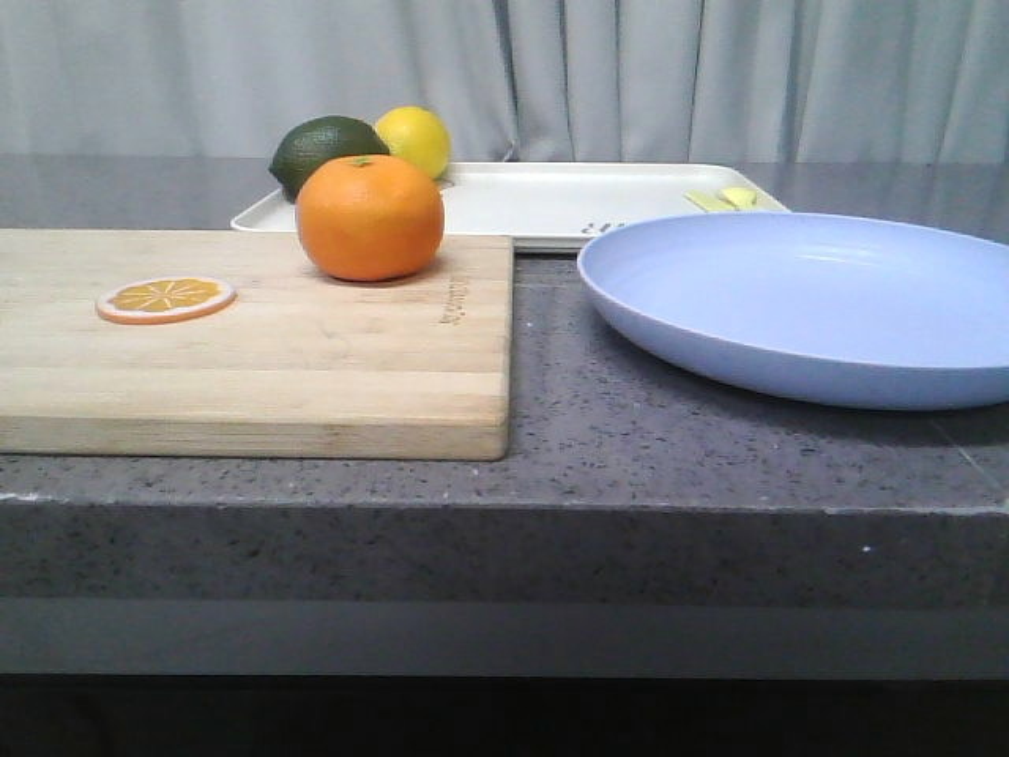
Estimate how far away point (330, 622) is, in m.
0.286
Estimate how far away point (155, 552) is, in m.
0.252
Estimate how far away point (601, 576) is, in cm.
25.3
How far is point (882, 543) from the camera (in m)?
0.246
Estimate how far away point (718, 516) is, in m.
0.244
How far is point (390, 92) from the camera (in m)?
0.802
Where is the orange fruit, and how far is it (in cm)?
(363, 218), 36.2 cm
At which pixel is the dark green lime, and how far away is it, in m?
(312, 144), 0.584 m
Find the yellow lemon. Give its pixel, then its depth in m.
(412, 134), 0.638 m
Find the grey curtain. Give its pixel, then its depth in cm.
(508, 81), 80.1 cm
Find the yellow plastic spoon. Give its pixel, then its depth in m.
(740, 197), 0.601 m
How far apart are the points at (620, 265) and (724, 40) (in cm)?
48.4
